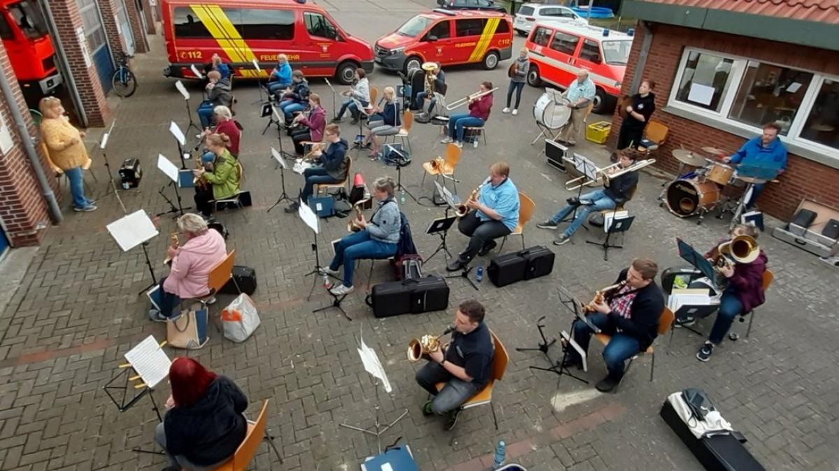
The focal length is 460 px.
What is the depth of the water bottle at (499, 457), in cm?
407.4
